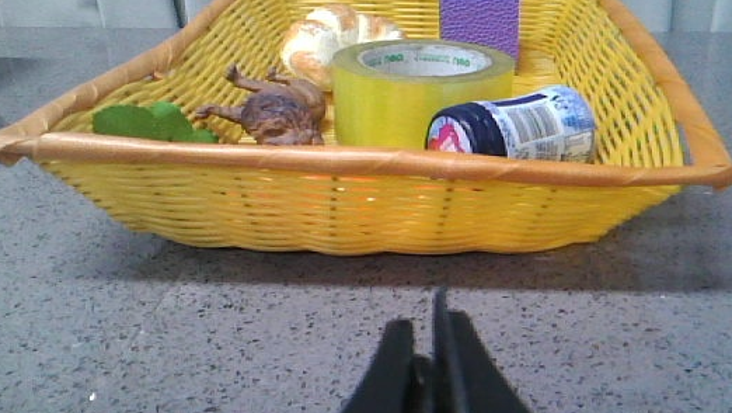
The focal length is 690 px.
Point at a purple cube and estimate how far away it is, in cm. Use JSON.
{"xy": [477, 9], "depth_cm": 51.1}
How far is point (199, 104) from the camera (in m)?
0.43
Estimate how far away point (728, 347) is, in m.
0.26
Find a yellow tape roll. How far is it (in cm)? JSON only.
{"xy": [421, 86], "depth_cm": 37.0}
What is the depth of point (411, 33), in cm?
60.1
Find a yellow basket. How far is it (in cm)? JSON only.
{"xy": [366, 204], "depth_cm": 27.6}
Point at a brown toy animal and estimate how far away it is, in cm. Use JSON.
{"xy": [274, 110], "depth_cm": 39.2}
